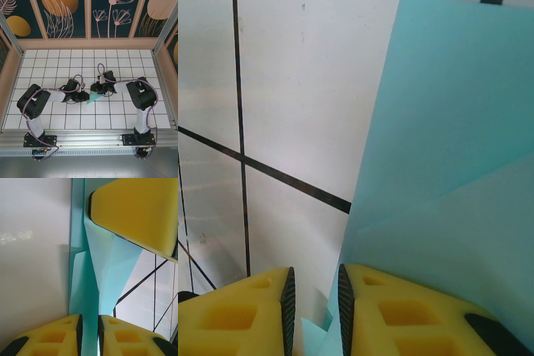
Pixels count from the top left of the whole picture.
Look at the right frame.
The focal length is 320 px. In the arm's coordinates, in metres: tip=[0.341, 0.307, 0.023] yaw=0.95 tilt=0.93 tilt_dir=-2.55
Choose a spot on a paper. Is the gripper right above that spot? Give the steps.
Paper: pixel (466, 144)
Spot straight below the gripper: (349, 268)
Error right in the picture: about 0.035 m
Error up in the picture: about 0.042 m
Picture right, in the arm's axes = (cos(yaw), sin(yaw)) = (cos(0.95), sin(0.95)) = (0.582, 0.813)
Picture up, in the arm's axes = (-sin(yaw), cos(yaw)) = (-0.813, 0.582)
Move = error right * picture right + error up * picture up = 0.035 * (0.582, 0.813) + 0.042 * (-0.813, 0.582) = (-0.014, 0.053) m
Target = tip + move = (0.341, 0.307) + (-0.014, 0.053) = (0.327, 0.360) m
Distance to move = sqrt((-0.014)^2 + 0.053^2) = 0.055 m
Lined up (within 0.02 m)? 0.055 >= 0.02, so no
